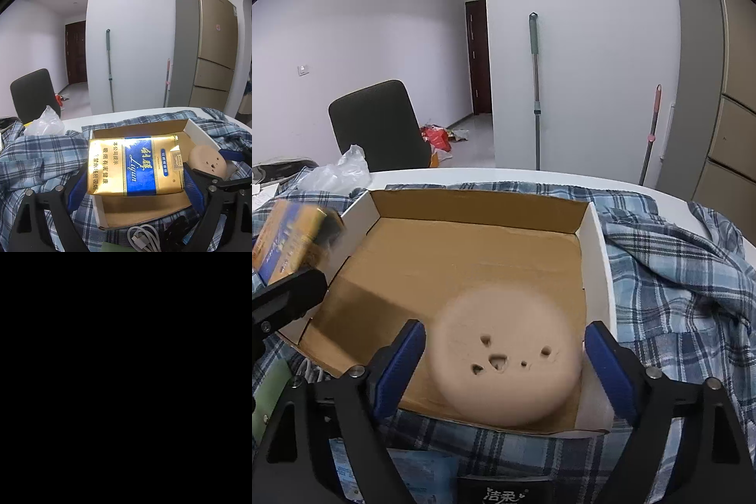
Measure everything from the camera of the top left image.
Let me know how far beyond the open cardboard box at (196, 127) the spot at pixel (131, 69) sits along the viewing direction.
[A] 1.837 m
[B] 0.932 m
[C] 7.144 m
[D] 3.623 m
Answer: B
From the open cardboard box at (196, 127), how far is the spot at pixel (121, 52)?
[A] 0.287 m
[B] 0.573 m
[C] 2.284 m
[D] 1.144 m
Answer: D
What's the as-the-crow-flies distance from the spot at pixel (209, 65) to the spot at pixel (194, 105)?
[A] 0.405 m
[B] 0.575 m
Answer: A
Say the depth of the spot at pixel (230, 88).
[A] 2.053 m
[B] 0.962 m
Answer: B
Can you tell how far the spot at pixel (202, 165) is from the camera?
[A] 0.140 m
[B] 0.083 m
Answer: A
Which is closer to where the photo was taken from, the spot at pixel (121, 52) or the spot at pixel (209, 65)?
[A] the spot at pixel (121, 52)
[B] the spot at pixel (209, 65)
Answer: B
